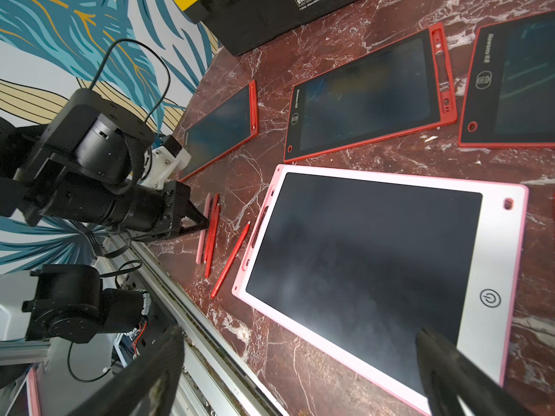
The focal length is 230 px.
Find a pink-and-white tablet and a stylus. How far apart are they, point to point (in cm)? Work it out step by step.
Pink-and-white tablet: at (376, 256), depth ≈ 24.1 cm
Stylus: at (245, 233), depth ≈ 35.2 cm
Difference across the image ≈ 16.1 cm
Depth difference = 35.2 - 24.1 = 11.1 cm
Straight-line distance = sqrt(difference across the image^2 + depth difference^2) = sqrt(16.1^2 + 11.1^2) = 19.6 cm
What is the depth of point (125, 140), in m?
0.228
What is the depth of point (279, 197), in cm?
33.7
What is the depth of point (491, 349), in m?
0.175
